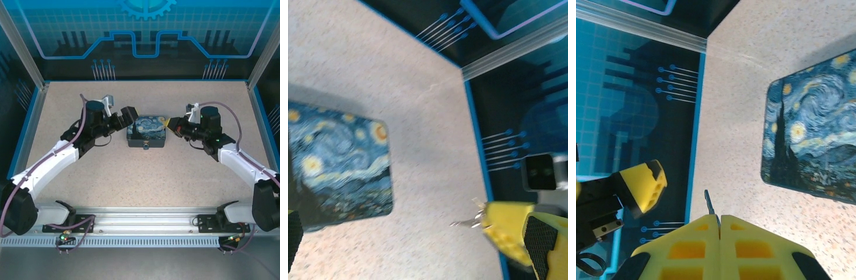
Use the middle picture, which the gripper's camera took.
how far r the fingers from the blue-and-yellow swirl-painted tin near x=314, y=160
175mm
